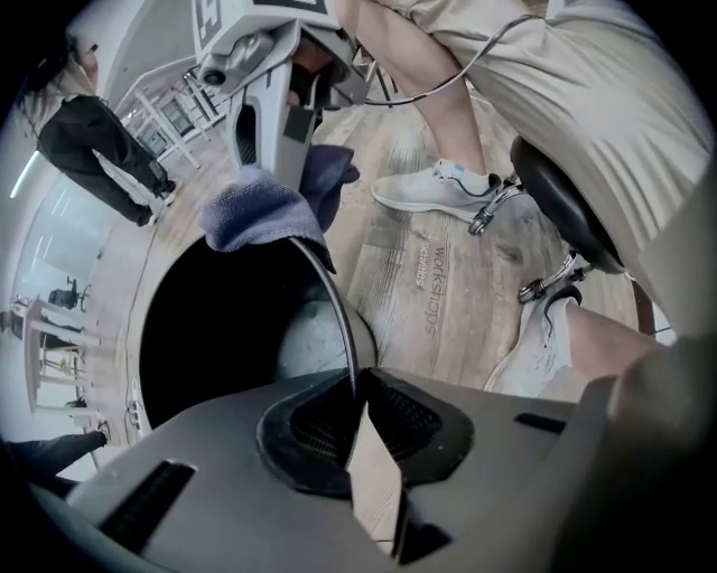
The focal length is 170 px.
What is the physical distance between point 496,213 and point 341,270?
456 mm

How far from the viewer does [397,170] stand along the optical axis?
1.513 feet

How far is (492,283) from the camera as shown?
316mm

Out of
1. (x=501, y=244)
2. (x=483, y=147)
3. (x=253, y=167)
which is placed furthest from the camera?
(x=483, y=147)

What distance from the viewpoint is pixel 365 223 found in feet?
1.333

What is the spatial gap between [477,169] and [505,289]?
0.872 feet

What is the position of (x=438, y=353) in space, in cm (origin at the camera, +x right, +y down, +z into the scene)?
(14.6, 12.7, 28.7)

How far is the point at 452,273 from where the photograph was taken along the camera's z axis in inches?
13.25

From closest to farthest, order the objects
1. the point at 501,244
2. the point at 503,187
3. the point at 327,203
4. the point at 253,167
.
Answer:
the point at 253,167
the point at 327,203
the point at 503,187
the point at 501,244

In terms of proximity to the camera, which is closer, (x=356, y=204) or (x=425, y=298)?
(x=425, y=298)

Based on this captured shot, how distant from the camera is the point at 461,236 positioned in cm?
36.4

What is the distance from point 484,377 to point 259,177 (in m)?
0.421

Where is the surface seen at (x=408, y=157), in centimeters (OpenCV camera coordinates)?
(16.2, -43.3, 48.0)

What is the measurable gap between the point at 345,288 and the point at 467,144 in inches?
15.31

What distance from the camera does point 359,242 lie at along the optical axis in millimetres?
389

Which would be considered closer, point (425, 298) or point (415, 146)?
point (425, 298)

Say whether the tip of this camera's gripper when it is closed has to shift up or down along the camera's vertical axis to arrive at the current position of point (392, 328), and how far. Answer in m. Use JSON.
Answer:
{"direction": "down", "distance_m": 0.030}

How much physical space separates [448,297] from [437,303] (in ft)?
0.095

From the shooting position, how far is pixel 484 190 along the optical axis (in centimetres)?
29.4

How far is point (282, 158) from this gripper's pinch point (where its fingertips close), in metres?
0.151

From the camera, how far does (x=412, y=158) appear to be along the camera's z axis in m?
0.477

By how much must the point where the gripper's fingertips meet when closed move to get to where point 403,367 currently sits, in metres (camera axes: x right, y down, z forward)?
(0.071, 0.098, 0.176)

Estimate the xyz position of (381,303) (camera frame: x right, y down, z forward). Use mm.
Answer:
(42, 38, 334)

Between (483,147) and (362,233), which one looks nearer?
(362,233)

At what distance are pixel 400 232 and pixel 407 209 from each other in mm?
72

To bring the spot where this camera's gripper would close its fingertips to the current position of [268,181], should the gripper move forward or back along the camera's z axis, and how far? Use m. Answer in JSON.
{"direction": "back", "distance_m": 0.018}

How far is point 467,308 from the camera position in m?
0.307
